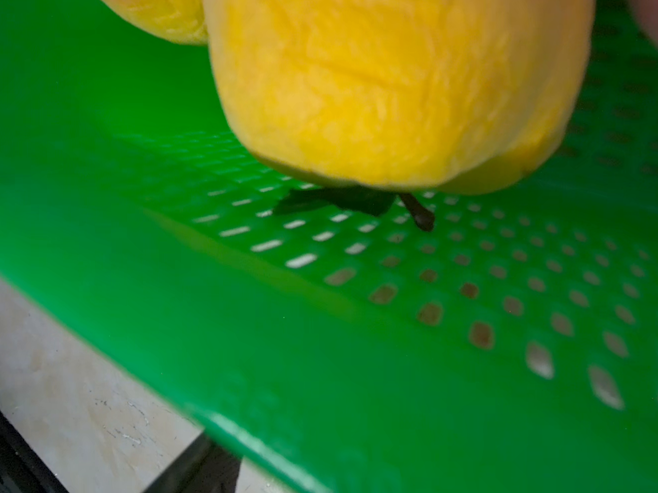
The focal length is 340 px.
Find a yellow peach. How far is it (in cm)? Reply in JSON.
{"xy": [397, 64], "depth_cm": 4.6}
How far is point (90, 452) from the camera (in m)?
0.24
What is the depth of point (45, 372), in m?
0.26
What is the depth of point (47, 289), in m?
0.05
